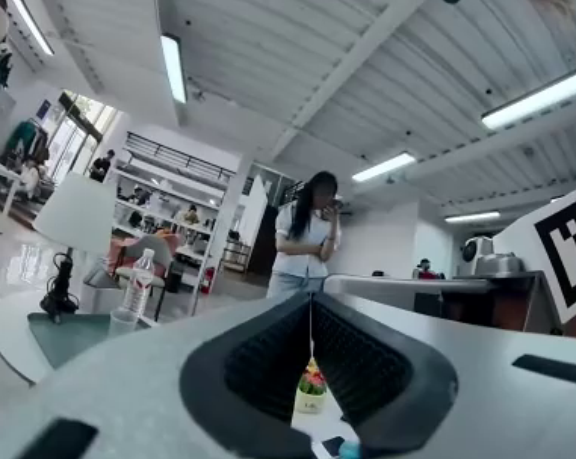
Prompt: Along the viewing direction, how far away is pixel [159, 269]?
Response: 2.34 meters

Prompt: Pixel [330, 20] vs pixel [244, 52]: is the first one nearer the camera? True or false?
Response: true

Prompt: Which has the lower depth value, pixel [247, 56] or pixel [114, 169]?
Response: pixel [247, 56]

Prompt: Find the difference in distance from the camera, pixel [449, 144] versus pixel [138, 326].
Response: 1.89 meters

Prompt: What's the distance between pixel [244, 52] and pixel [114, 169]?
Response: 2.88 meters

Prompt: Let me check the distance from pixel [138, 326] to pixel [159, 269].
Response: 1.94 meters

